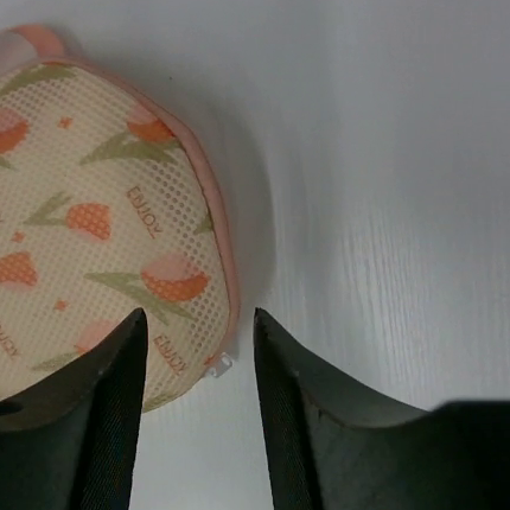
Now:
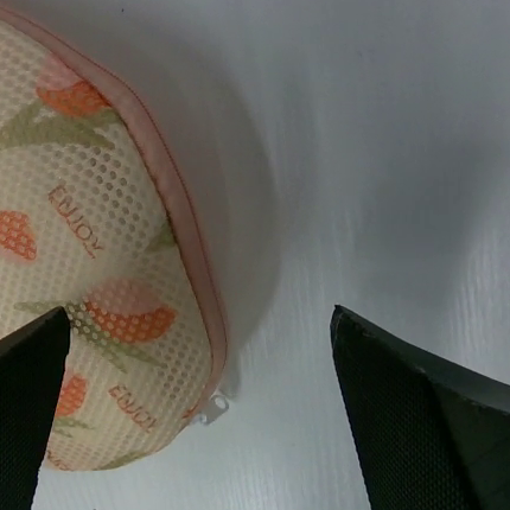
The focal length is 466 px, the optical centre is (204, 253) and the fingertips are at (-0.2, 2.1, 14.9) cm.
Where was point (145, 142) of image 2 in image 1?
[196, 162]
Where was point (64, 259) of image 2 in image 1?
[130, 239]
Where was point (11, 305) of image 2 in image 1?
[82, 275]
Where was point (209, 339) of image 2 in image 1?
[229, 299]
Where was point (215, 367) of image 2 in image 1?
[231, 321]
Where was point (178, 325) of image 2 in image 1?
[210, 287]
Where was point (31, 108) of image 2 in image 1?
[122, 135]
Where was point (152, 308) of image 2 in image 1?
[193, 275]
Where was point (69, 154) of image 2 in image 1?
[145, 166]
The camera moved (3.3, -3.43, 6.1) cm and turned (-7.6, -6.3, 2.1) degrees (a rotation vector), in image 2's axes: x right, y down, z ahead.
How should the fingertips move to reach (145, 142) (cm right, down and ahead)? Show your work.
Match in image 1: (196, 162)
Lens distortion: small
Corrected for the turn = (196, 162) rotated by (7.6, 6.3, -2.1) degrees = (243, 95)
Parallax in x = 243 - 145 = 98 px
Pixels from centre = 243 - 204 = 39 px
Depth = (focal length × move right - pixels from centre × move ahead) / parallax = (466 × 3.3 - 39 × 6.1) / 98 = (1537.8 - 237.9) / 98 = 1299.9 / 98 = 13.3 cm
Right of the camera = (x - centre x) × depth / focal length = (145 - 204) × 13.3 / 466 = -1.7 cm
Down from the camera = (y - centre y) × depth / focal length = (142 - 253) × 13.3 / 466 = -3.2 cm
Offset = (right, down, depth) - fingertips = (-1.7, -3.2, 13.3) - (-0.2, 2.1, 14.9) = (-1.5, -5.3, -1.6) cm
Would the fingertips close on that exact spot? no
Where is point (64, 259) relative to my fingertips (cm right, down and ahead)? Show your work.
Match in image 1: (130, 239)
Lens distortion: small
Corrected for the turn = (130, 239) rotated by (7.6, 6.3, -2.1) degrees = (180, 179)
Parallax in x = 180 - 64 = 116 px
Pixels from centre = 180 - 204 = -24 px
Depth = (focal length × move right - pixels from centre × move ahead) / parallax = (466 × 3.3 - (-24) × 6.1) / 116 = (1537.8 - (-146.4)) / 116 = 1684.2 / 116 = 14.5 cm
Right of the camera = (x - centre x) × depth / focal length = (64 - 204) × 14.5 / 466 = -4.4 cm
Down from the camera = (y - centre y) × depth / focal length = (259 - 253) × 14.5 / 466 = 0.2 cm
Offset = (right, down, depth) - fingertips = (-4.4, 0.2, 14.5) - (-0.2, 2.1, 14.9) = (-4.2, -1.9, -0.4) cm
Would the fingertips close on that exact spot? maybe
